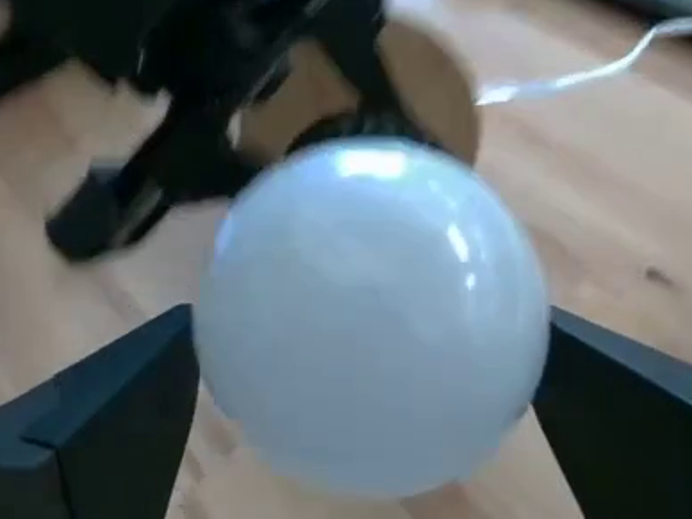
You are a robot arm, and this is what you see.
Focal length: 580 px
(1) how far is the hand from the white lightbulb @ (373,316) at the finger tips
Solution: 25 mm
